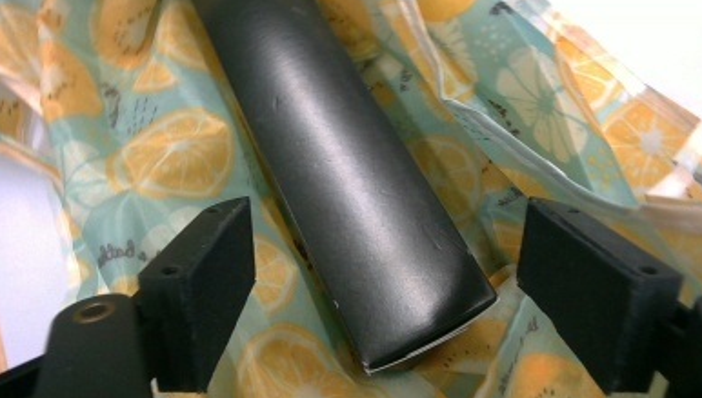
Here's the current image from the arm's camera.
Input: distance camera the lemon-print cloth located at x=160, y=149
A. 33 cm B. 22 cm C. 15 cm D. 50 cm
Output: C
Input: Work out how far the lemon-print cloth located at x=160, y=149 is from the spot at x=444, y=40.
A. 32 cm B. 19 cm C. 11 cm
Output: C
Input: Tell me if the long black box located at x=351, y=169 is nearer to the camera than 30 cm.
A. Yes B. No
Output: A
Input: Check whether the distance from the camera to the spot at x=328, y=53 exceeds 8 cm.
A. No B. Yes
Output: B
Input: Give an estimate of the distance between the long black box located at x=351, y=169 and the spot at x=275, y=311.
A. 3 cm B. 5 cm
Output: B
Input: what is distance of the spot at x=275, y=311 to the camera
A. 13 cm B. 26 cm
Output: A
